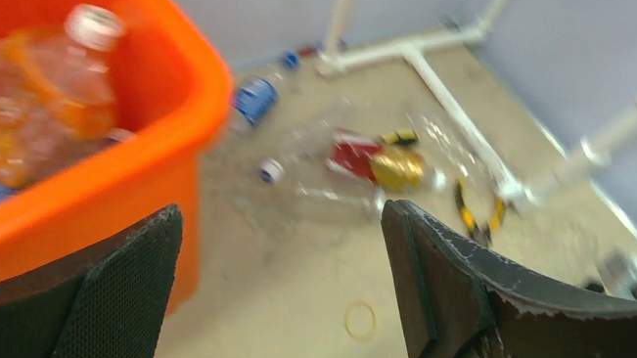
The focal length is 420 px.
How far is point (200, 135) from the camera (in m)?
0.22
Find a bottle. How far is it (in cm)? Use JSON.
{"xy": [36, 100], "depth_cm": 35.0}
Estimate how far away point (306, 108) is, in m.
0.74
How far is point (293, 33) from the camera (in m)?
0.78
